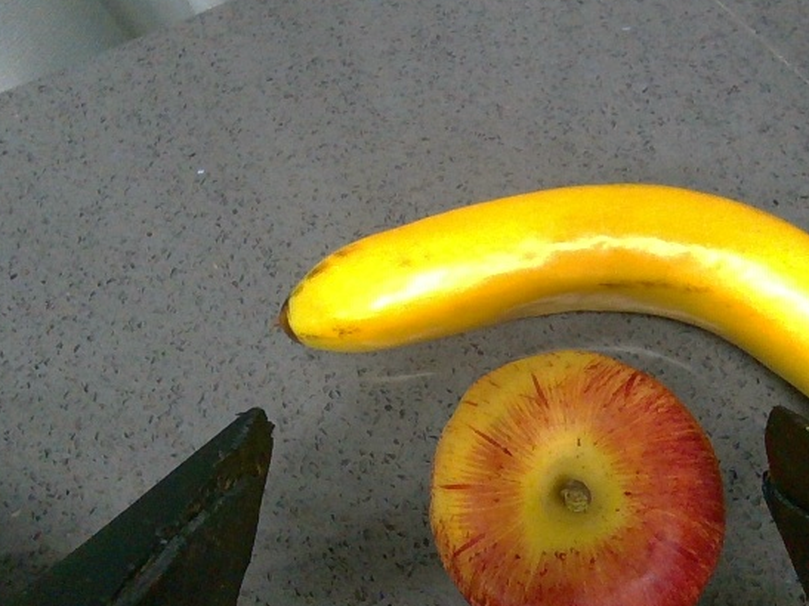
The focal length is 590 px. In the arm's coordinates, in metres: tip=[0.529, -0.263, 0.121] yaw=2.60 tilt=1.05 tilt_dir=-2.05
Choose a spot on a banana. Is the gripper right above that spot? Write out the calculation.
Banana: at (602, 263)
Where the gripper would land: (506, 459)
Error right in the image ~ 0.030 m
Error up in the image ~ 0.062 m
Image right, in the arm's axes = (cos(yaw), sin(yaw)) = (cos(2.60), sin(2.60)) = (-0.857, 0.516)
Image up, in the arm's axes = (-sin(yaw), cos(yaw)) = (-0.516, -0.857)
Move = error right * image right + error up * image up = 0.030 * (-0.857, 0.516) + 0.062 * (-0.516, -0.857) = (-0.058, -0.038) m
Goal = tip + move = (0.529, -0.263) + (-0.058, -0.038) = (0.471, -0.301) m
Length of the move = sqrt((-0.058)**2 + (-0.038)**2) = 0.069 m
Lined up (within 0.02 m)? 0.069 >= 0.02, so no
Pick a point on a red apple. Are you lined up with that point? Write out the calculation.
Red apple: at (579, 494)
Where the gripper would land: (506, 459)
Error right in the image ~ 0.015 m
Error up in the image ~ -0.007 m
Image right, in the arm's axes = (cos(yaw), sin(yaw)) = (cos(2.60), sin(2.60)) = (-0.857, 0.516)
Image up, in the arm's axes = (-sin(yaw), cos(yaw)) = (-0.516, -0.857)
Move = error right * image right + error up * image up = 0.015 * (-0.857, 0.516) + (-0.007) * (-0.516, -0.857) = (-0.009, 0.014) m
Goal = tip + move = (0.529, -0.263) + (-0.009, 0.014) = (0.520, -0.249) m
Length of the move = sqrt((-0.009)**2 + 0.014**2) = 0.017 m
Lined up (within 0.02 m)? 0.017 < 0.02, so yes
